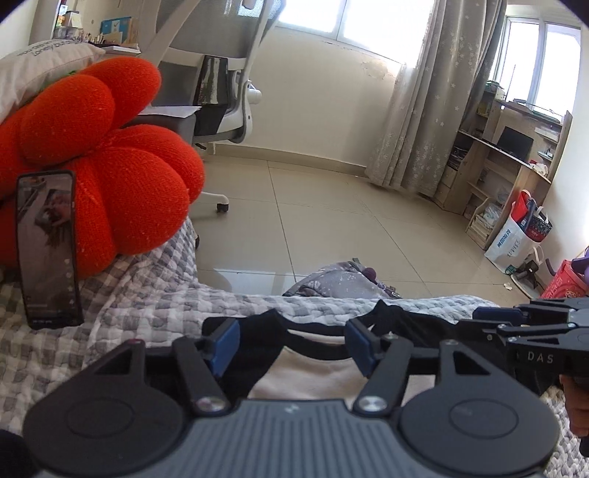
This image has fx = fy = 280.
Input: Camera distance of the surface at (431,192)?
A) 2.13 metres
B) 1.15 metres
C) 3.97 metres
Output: A)
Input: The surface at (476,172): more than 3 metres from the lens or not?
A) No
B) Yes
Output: A)
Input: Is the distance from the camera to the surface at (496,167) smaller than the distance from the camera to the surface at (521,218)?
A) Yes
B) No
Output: B)
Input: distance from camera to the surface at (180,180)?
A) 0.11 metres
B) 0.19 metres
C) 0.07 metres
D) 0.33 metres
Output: D)
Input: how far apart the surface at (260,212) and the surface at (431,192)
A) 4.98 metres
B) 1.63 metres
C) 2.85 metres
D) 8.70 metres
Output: B)
